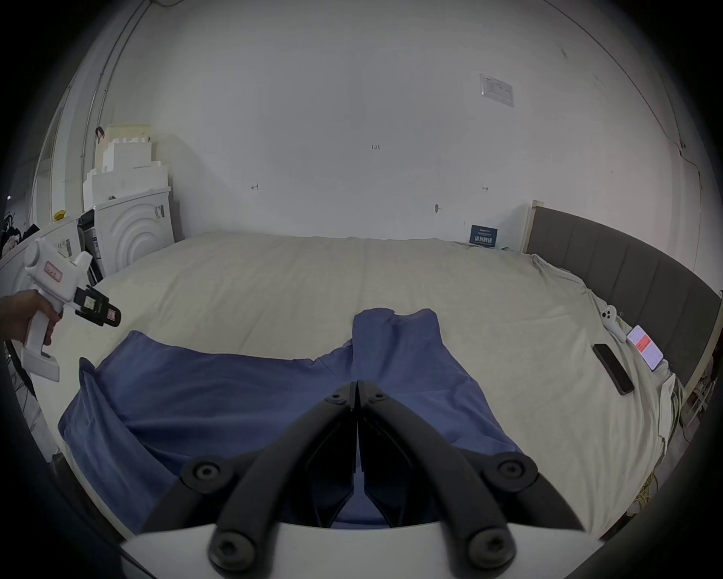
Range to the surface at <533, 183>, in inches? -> 35.6
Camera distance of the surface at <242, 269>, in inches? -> 22.7
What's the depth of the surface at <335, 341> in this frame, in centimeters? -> 33.9
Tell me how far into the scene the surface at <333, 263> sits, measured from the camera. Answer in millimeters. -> 654
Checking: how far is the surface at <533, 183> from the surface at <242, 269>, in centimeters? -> 153.3
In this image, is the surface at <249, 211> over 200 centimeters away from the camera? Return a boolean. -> false
